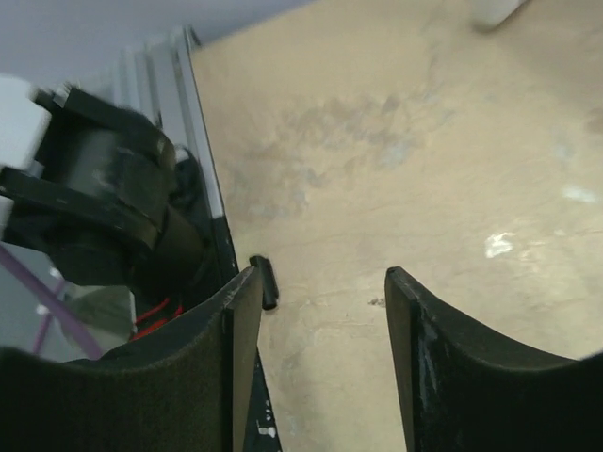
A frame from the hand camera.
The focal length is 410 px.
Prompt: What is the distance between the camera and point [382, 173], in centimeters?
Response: 32.1

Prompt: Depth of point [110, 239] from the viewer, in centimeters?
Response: 20.8

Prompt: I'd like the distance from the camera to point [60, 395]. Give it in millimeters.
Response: 40

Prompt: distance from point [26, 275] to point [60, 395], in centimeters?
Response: 21.9

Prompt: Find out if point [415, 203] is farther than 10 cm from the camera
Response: yes

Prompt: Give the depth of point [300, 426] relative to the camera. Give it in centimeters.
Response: 25.3

